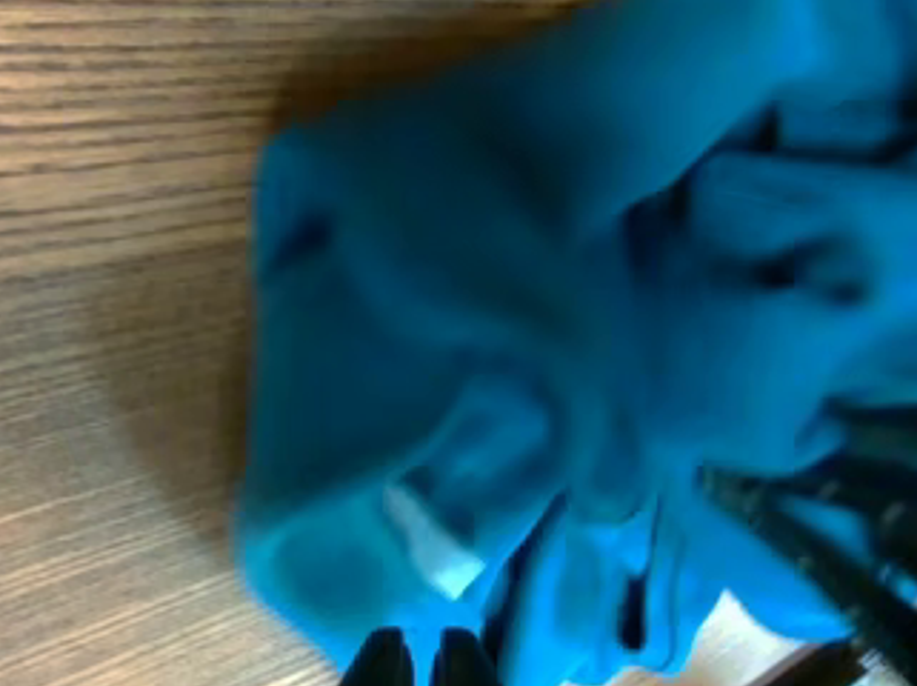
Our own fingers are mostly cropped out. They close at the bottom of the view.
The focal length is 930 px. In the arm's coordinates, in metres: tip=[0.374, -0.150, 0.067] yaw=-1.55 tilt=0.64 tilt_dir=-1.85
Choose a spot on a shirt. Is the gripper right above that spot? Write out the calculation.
Shirt: at (744, 255)
Where the gripper would land: (130, 307)
Error right in the image ≈ 0.116 m
Error up in the image ≈ -0.014 m, ignoring height (the point only appears above the landing spot because of the viewpoint)
Image right, in the arm's axes = (cos(yaw), sin(yaw)) = (cos(-1.55), sin(-1.55)) = (0.021, -1.000)
Image up, in the arm's axes = (-sin(yaw), cos(yaw)) = (1.000, 0.021)
Move = error right · image right + error up · image up = 0.116 · (0.021, -1.000) + (-0.014) · (1.000, 0.021) = (-0.012, -0.116) m
Goal = tip + move = (0.374, -0.150) + (-0.012, -0.116) = (0.362, -0.266) m
Length of the move = √((-0.012)² + (-0.116)²) = 0.117 m
Lined up (within 0.02 m)? 0.117 ≥ 0.02, so no
